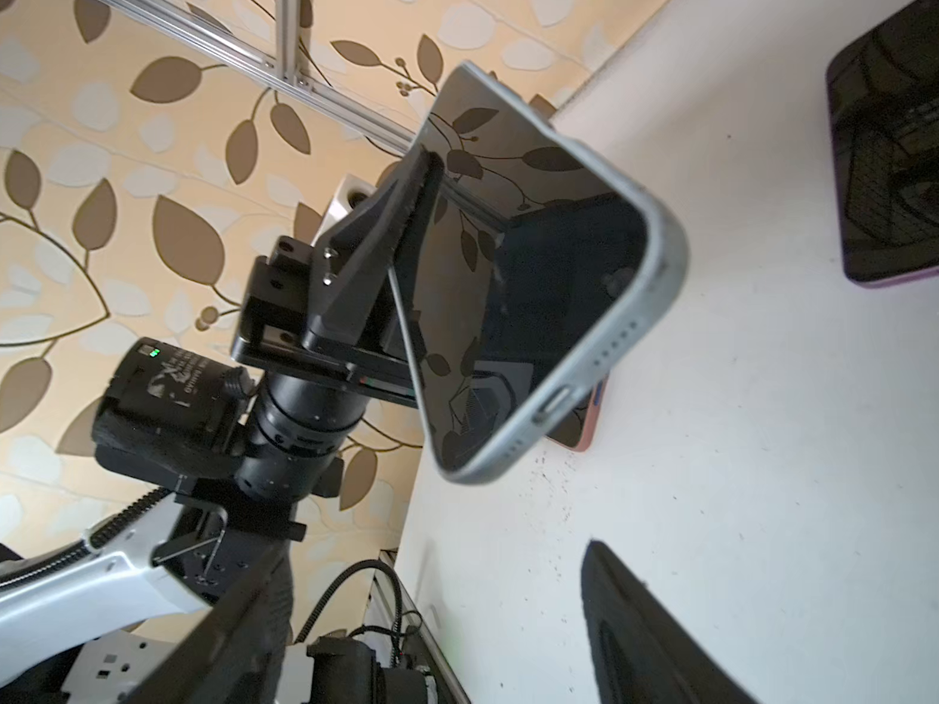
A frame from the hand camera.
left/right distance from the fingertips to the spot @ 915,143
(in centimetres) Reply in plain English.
Measured left/right from the fingertips, the spot @ 915,143 sits 24.0 centimetres to the right.
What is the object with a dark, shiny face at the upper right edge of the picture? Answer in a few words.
A phone with a pinkish-purple edge
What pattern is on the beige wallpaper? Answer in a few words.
Brown and white leaves on stems
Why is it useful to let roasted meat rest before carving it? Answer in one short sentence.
Resting helps the meat keep its juices when it is cut.
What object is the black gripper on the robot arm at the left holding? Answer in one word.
Smartphone
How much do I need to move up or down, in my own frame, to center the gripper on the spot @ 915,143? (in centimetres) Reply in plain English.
To bring the jaws onto the spot @ 915,143 vertically in the wrist view, the gripper should travel 7.9 centimetres up.
